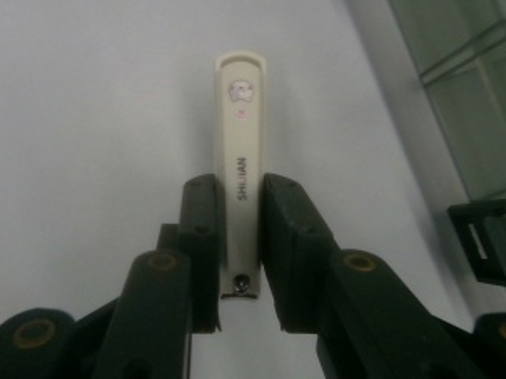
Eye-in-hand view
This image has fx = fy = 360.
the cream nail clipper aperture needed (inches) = 0.4
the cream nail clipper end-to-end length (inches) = 2.3
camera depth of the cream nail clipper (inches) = 3.4
